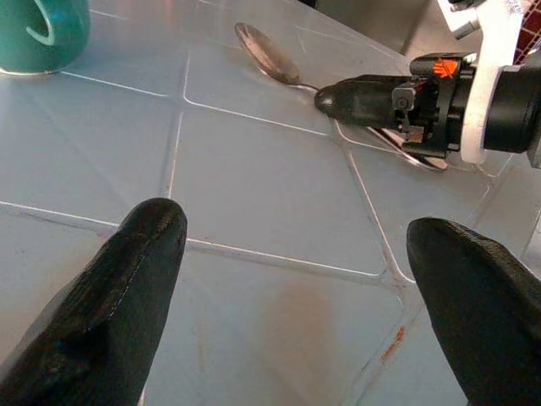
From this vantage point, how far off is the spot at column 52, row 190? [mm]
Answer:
149 millimetres
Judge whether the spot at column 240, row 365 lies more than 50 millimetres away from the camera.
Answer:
yes
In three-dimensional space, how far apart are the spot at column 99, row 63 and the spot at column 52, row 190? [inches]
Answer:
4.8 inches
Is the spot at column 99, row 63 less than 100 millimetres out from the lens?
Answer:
no
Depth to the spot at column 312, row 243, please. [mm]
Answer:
164 millimetres
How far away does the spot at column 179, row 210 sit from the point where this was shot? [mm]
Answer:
93 millimetres
